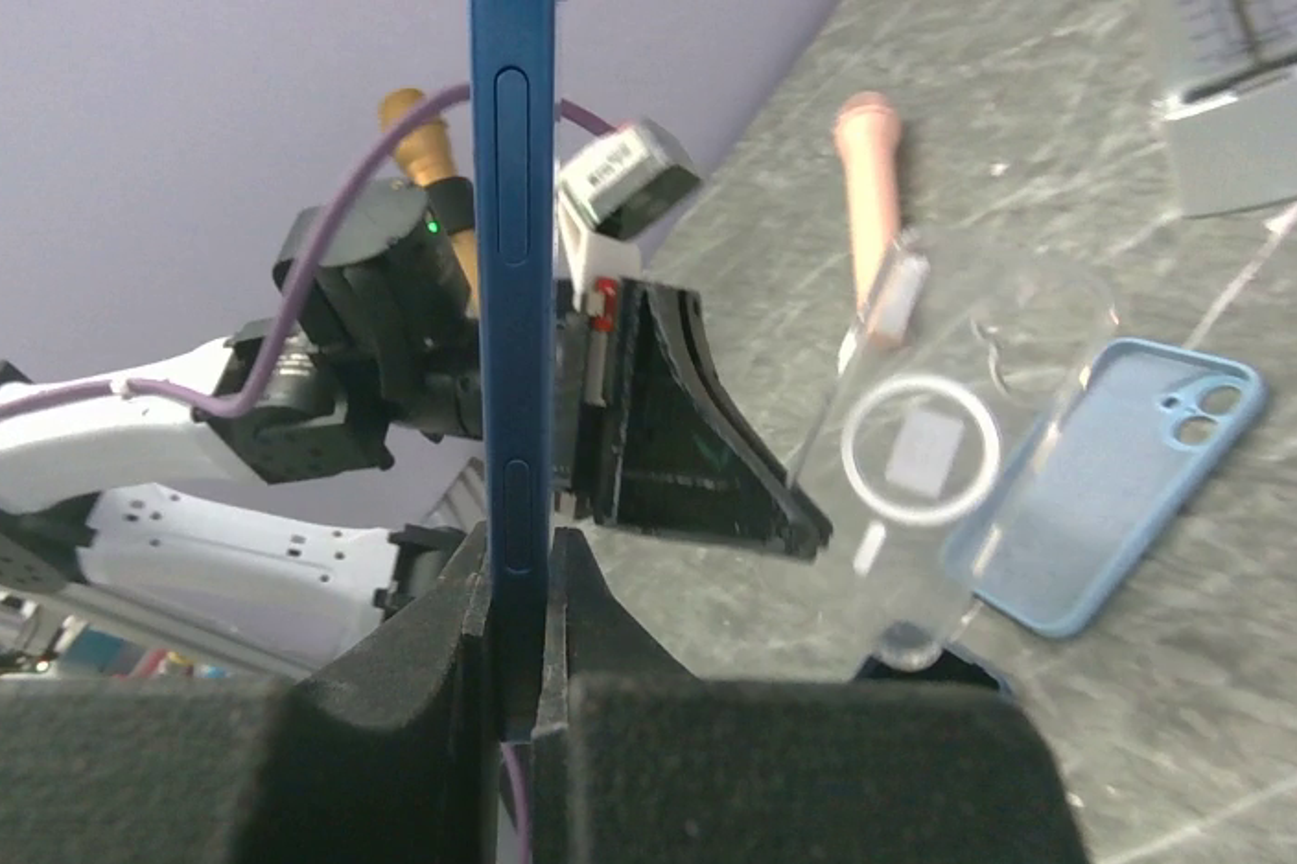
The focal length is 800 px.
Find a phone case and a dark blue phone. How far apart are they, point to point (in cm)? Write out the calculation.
Phone case: pixel (1043, 551), depth ≈ 38.8 cm
Dark blue phone: pixel (527, 376), depth ≈ 8.9 cm
Offset in the image plane ≈ 24.7 cm
Depth offset = 38.8 − 8.9 = 29.9 cm
Total distance = √(offset in the image plane² + depth offset²) = √(24.7² + 29.9²) = 38.8 cm
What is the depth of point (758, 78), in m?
0.845
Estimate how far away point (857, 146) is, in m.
0.596
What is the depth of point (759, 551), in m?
0.313
